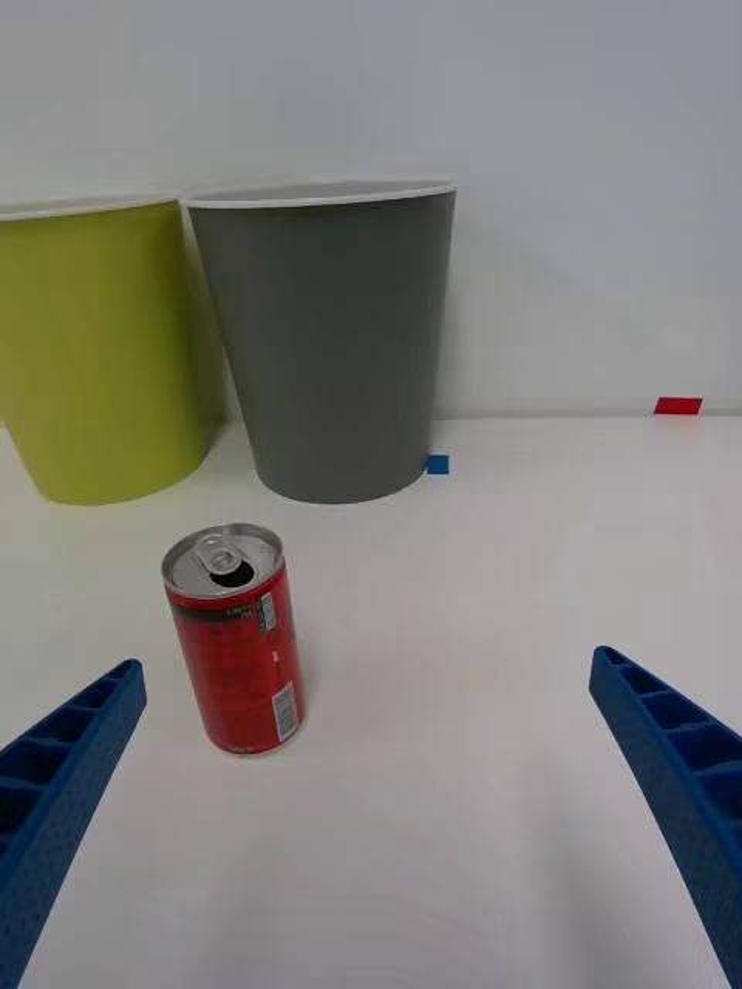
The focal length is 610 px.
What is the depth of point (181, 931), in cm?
22.7
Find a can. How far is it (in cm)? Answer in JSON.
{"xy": [231, 606], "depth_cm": 24.4}
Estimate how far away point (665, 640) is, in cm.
34.6
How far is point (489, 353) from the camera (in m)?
0.608
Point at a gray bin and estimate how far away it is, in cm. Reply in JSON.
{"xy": [331, 331], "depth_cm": 41.6}
